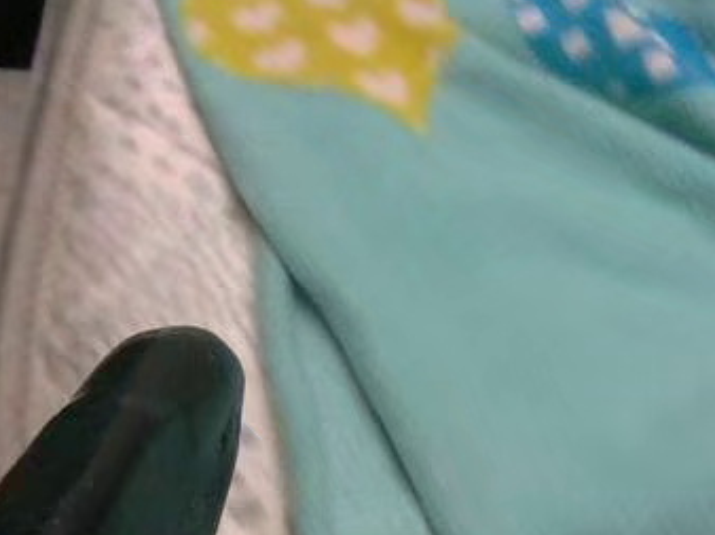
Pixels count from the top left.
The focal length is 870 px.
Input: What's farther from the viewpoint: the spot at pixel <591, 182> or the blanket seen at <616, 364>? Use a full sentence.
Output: Of the spot at pixel <591, 182> and the blanket seen at <616, 364>, the one farther from the camera is the spot at pixel <591, 182>.
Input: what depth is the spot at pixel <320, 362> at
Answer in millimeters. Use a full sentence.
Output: The range from the camera to the spot at pixel <320, 362> is 246 mm.
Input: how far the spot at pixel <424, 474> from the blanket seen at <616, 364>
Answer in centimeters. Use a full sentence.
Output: The Euclidean distance from the spot at pixel <424, 474> to the blanket seen at <616, 364> measures 7.0 cm.
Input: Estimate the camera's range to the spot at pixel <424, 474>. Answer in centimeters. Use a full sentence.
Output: In this image, the depth of the spot at pixel <424, 474> is roughly 22.5 cm.
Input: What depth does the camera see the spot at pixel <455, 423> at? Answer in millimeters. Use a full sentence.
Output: The spot at pixel <455, 423> sits 236 mm from the camera.
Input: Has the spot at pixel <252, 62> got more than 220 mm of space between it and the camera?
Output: Yes
